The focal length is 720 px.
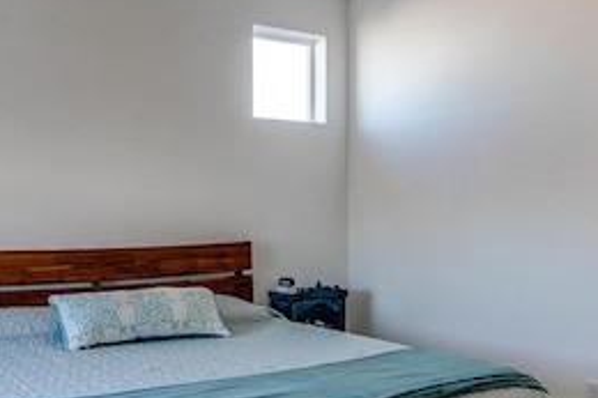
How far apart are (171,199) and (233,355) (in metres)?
1.41

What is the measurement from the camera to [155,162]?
156 inches

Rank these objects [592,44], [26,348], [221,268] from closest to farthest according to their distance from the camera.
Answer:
[26,348] < [592,44] < [221,268]

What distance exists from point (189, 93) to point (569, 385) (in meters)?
2.50

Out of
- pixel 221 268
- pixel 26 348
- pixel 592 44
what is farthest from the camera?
pixel 221 268

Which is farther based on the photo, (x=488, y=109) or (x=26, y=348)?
(x=488, y=109)

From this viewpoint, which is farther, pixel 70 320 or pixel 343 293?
pixel 343 293

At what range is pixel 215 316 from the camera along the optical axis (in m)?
3.32

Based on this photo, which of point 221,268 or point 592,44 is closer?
point 592,44

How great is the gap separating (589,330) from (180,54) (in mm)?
2564

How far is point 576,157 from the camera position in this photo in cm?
351

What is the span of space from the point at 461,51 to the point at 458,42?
0.06m

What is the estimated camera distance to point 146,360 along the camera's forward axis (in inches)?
107

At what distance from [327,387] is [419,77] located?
2.47 m

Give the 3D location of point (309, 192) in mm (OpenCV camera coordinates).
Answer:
(56, -44, 4585)

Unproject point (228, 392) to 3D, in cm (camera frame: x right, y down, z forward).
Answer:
(-22, 60, 222)

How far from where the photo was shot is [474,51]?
3950 mm

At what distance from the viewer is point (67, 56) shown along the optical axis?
12.0 feet

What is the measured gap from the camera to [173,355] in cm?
282

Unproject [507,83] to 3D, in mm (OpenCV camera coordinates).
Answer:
(1067, -596, 3801)

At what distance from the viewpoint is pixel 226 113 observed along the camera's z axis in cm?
423

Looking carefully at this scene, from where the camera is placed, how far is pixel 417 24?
4.29 metres

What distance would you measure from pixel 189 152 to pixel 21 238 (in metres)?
1.06
